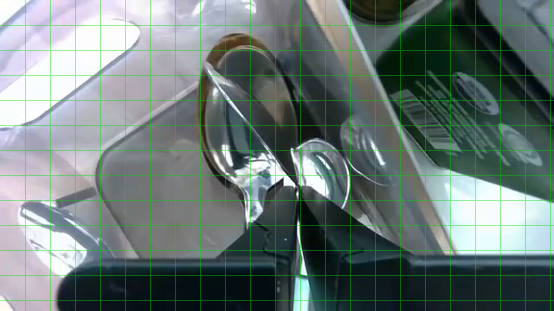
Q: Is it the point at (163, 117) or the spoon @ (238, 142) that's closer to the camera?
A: spoon @ (238, 142)
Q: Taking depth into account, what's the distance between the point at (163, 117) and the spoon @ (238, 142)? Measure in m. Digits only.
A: 0.054
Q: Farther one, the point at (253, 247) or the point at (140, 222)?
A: point at (140, 222)
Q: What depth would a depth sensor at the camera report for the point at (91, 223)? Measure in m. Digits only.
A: 0.153
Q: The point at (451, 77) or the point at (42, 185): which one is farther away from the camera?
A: point at (42, 185)
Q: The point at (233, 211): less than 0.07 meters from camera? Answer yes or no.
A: No.
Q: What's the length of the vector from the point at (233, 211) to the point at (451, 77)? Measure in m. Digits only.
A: 0.111
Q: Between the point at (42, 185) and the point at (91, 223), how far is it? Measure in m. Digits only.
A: 0.041
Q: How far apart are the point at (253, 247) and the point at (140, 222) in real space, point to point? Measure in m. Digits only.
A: 0.118
